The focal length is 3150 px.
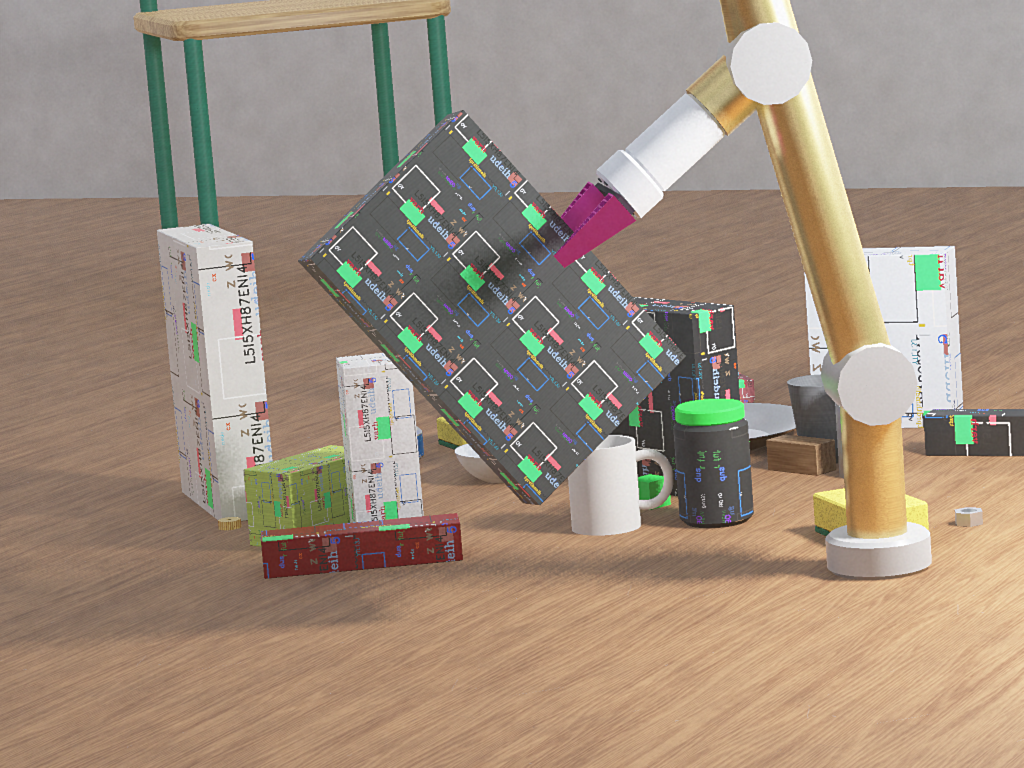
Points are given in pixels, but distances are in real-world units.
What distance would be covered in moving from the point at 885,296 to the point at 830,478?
1.000 ft

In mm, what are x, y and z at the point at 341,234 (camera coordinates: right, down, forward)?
(-152, -133, 2811)

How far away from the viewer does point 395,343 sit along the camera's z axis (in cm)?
282.5

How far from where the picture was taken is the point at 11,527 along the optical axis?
344.3 centimetres

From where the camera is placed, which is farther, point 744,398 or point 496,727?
point 744,398

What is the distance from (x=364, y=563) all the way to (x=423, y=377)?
34.1cm

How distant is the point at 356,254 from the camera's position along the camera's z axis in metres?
2.815

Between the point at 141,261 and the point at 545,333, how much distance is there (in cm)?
283.9

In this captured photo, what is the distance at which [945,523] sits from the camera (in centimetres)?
311.8

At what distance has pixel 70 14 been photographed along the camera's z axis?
262.44 inches

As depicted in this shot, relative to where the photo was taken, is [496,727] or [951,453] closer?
[496,727]

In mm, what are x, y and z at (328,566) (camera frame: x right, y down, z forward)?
(-181, 180, 3110)

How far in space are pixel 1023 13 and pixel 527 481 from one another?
3019 mm

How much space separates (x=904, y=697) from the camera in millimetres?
2527

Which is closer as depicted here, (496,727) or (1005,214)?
(496,727)

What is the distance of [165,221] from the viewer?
203.24 inches

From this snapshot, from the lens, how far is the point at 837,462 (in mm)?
3440

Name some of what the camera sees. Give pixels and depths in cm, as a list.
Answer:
- box (361, 545): 310.9 cm
